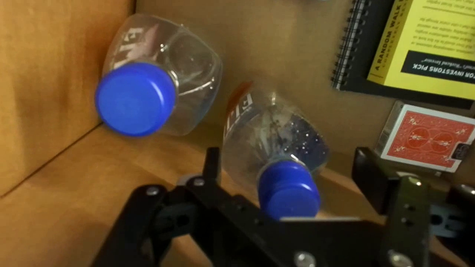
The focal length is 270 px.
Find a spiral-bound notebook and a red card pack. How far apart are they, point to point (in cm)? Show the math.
Spiral-bound notebook: at (356, 74), depth ≈ 27.7 cm
Red card pack: at (430, 137), depth ≈ 29.6 cm
Difference across the image ≈ 10.9 cm
Depth difference = 29.6 - 27.7 = 1.9 cm
Distance = √(difference across the image² + depth difference²) = √(10.9² + 1.9²) = 11.1 cm
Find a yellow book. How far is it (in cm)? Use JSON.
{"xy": [430, 52], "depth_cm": 24.0}
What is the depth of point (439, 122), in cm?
28.9
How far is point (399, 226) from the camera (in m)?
0.084
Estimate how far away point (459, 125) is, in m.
0.290
